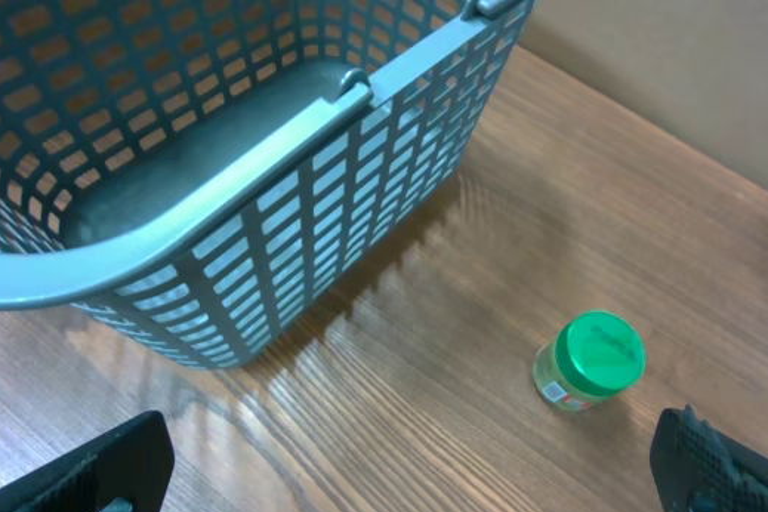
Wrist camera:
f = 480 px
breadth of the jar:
0.06 meters.
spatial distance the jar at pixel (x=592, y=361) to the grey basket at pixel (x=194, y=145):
0.44 meters.
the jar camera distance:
0.37 meters.
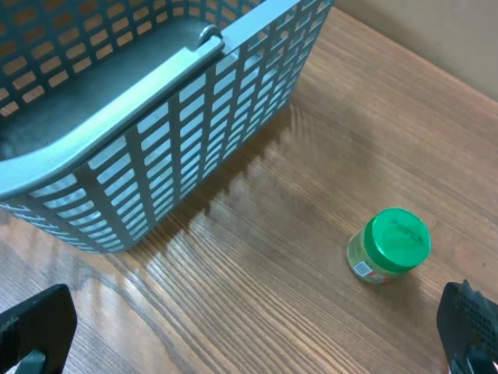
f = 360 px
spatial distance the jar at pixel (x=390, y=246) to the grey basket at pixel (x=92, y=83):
0.44 meters.
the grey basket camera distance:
0.51 meters.
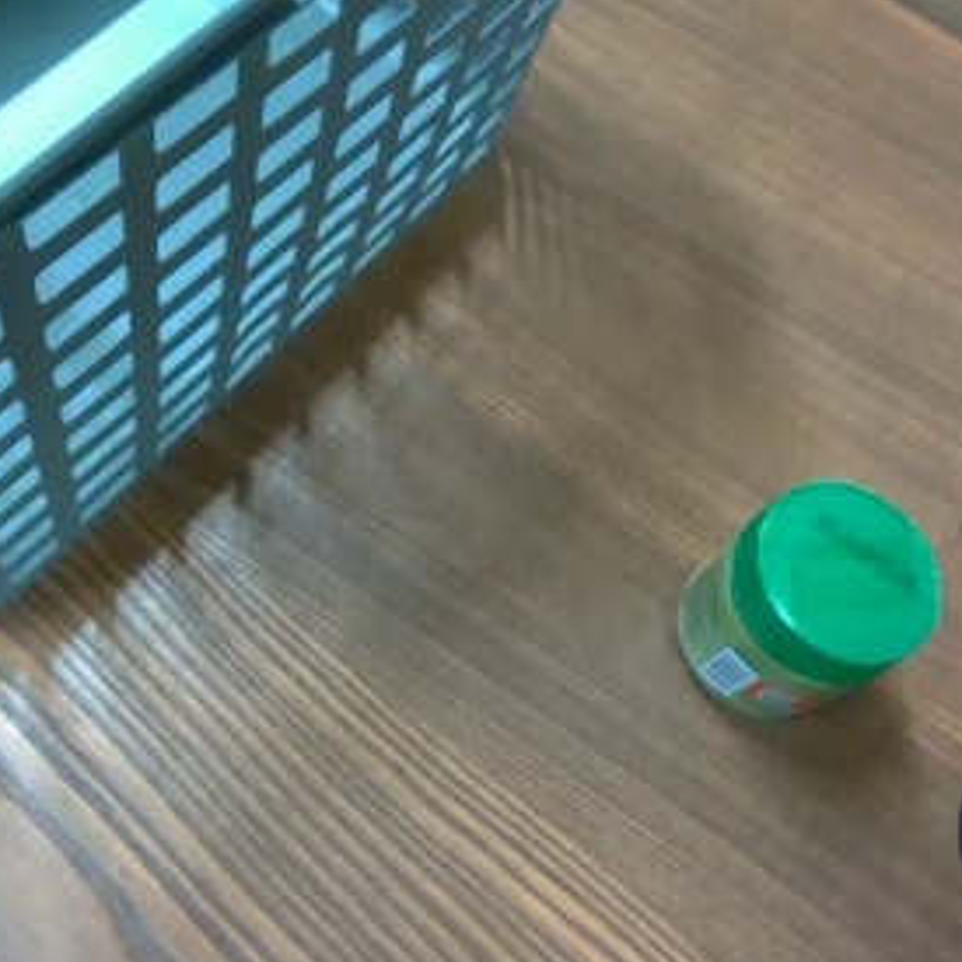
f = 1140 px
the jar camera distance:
0.37 meters.
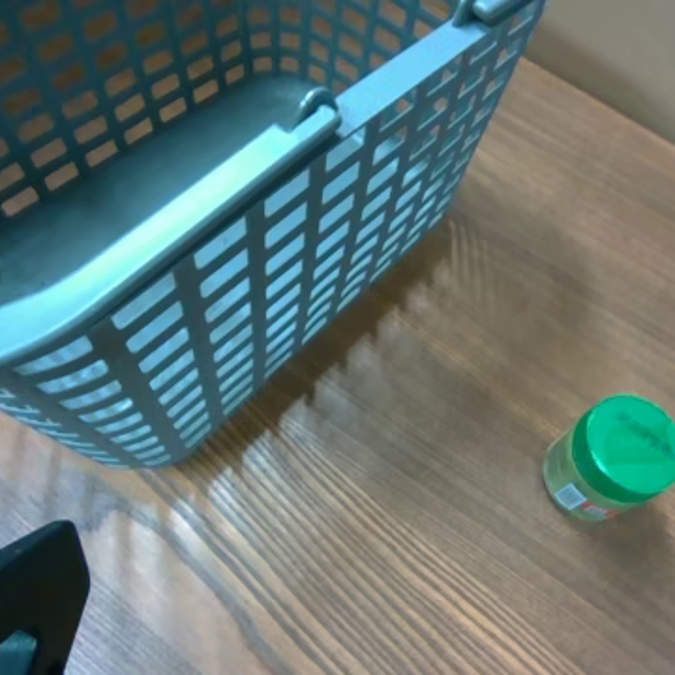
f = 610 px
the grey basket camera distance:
0.51 meters.
